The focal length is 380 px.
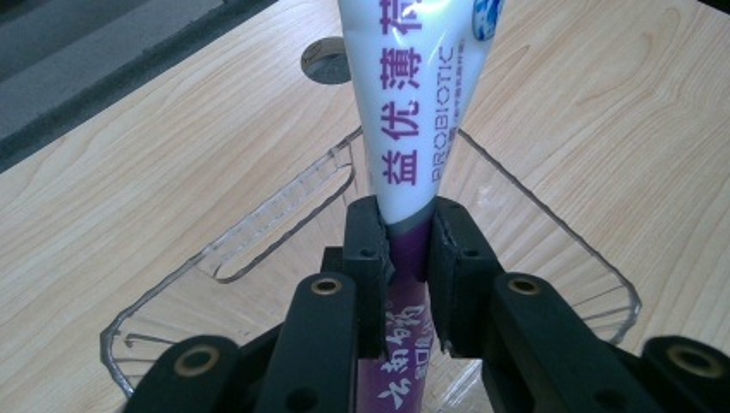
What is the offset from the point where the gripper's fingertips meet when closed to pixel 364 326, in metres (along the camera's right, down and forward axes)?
(-0.010, 0.018, -0.034)

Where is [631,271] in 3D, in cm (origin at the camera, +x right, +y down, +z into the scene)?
(14.8, 3.6, 20.6)

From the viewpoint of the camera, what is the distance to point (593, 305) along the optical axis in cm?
19.8

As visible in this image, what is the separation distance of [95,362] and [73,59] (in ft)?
4.298

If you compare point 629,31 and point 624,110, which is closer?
point 624,110

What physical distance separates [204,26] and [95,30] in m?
0.345

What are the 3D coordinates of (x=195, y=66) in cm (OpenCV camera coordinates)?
(-12.9, -10.7, 28.3)

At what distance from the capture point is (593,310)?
0.197m

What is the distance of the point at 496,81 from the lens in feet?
0.879

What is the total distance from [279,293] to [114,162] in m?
0.148

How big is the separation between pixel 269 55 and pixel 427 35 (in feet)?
0.804

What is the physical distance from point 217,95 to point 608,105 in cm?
27.6

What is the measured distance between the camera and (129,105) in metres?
0.267

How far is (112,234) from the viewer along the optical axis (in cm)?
22.4

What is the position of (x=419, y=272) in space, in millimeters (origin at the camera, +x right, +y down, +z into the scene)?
(14, 17, 95)

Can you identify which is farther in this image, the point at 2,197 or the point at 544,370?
the point at 2,197

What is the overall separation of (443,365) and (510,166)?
129mm

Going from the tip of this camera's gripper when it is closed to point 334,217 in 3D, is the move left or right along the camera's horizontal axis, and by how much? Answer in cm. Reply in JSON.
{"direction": "left", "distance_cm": 2.8}

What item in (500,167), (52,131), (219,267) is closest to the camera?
(219,267)

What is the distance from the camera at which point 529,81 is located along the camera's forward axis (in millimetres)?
268

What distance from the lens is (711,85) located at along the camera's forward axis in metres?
0.262

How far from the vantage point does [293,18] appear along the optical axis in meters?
0.303

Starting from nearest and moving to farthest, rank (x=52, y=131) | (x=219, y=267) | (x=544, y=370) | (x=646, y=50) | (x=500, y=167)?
(x=544, y=370) → (x=219, y=267) → (x=500, y=167) → (x=646, y=50) → (x=52, y=131)

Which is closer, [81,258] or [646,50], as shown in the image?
[81,258]

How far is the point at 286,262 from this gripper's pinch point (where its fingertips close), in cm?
11.8

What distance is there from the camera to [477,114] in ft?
0.839

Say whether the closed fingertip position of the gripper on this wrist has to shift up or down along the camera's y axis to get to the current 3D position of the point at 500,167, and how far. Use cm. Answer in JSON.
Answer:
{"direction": "up", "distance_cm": 3.2}
